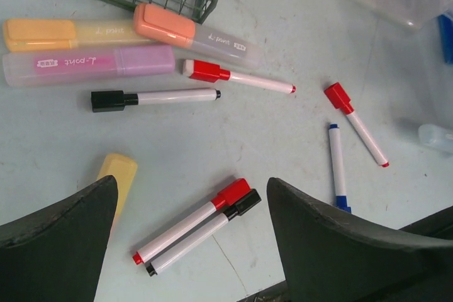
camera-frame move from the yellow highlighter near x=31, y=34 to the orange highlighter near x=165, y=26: 3 in right, 1 in up and 1 in forward
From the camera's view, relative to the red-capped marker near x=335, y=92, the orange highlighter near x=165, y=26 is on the left.
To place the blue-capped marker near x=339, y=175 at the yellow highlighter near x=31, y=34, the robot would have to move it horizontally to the left in the image.
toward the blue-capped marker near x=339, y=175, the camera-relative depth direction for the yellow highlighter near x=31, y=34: farther
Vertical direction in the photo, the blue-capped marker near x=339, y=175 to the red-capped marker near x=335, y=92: up.
